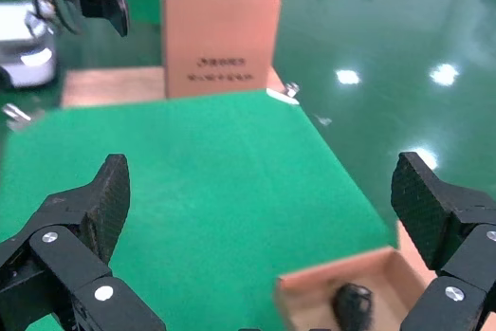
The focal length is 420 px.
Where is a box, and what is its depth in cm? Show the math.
Location: (221, 6)
Edges: (163, 26), (277, 26)
Apparent size = 277 - 163 = 114 px
True size ≈ 38.9 cm
Distance = focal length · true size / apparent size = 420 · 38.9 / 114 = 143.3 cm
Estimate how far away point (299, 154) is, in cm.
77.8
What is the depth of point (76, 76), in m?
2.07
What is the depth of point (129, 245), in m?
0.59
